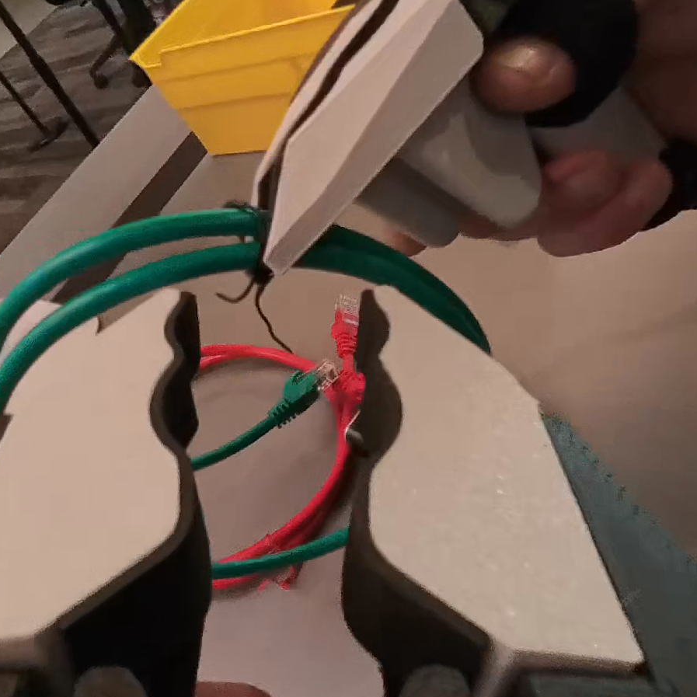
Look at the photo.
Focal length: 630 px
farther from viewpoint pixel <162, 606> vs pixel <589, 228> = Pixel <589, 228>
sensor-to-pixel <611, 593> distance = 7.1 cm
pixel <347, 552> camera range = 7.6 cm
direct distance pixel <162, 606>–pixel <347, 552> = 2.3 cm
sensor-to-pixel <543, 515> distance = 7.9 cm
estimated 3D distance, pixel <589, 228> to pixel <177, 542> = 17.4 cm
